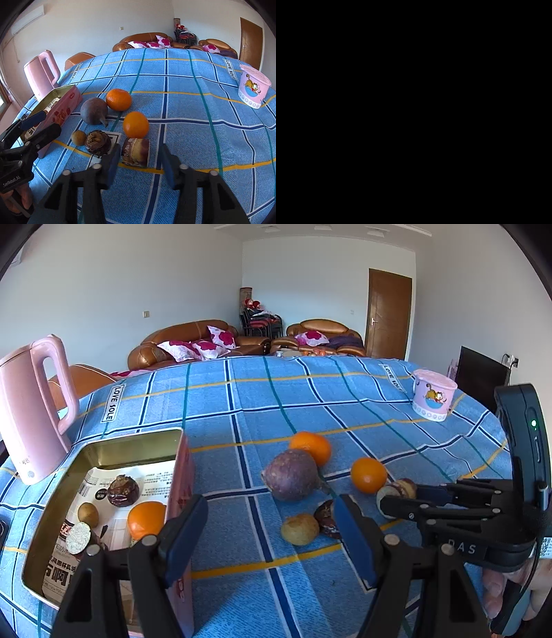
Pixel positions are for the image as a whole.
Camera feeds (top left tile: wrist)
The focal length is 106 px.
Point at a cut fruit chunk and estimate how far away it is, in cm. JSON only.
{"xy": [135, 151], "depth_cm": 10.3}
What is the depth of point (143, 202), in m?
0.087
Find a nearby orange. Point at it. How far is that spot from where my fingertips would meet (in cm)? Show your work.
Where the fingertips would meet: pixel (140, 147), depth ≈ 12.9 cm
Nearby orange: pixel (136, 124), depth ≈ 13.2 cm
Forward = object depth - fingertip depth = 13.2 - 12.9 = 0.3 cm
Right of the fingertips ≈ -0.5 cm
Down from the fingertips ≈ -2.9 cm
Distance = sqrt(forward^2 + right^2 + down^2) = sqrt(0.3^2 + (-0.5)^2 + (-2.9)^2) = 3.0 cm
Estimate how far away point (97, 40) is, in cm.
175.7
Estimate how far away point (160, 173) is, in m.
0.109
